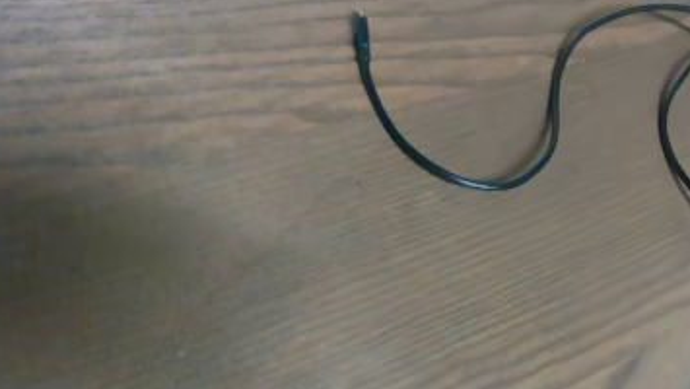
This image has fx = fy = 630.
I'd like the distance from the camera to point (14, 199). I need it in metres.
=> Roughly 0.277 m
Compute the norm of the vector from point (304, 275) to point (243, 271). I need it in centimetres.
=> Roughly 2.7 cm
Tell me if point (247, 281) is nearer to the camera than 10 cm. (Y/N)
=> N
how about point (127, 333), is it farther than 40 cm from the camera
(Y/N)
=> N
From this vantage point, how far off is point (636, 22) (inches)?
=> Roughly 17.7 in
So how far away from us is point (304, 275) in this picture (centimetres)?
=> Roughly 29.4 cm
